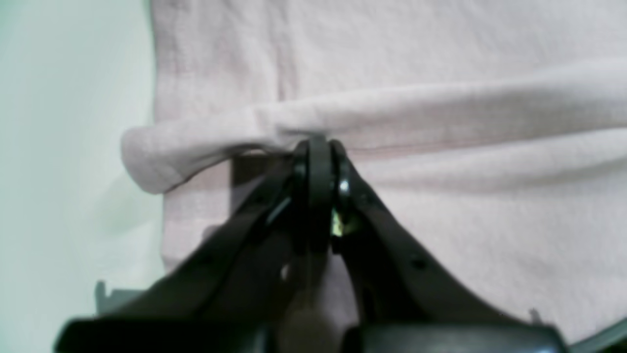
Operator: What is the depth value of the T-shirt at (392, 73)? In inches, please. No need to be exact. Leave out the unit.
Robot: 6
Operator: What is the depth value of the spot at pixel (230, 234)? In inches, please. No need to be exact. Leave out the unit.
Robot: 3
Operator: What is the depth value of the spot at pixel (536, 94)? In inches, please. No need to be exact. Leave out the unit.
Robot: 5
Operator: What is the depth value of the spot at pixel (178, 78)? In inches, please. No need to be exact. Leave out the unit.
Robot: 6
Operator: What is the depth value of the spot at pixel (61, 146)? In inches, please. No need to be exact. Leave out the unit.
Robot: 6
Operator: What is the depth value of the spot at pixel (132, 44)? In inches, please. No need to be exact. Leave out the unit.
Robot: 6
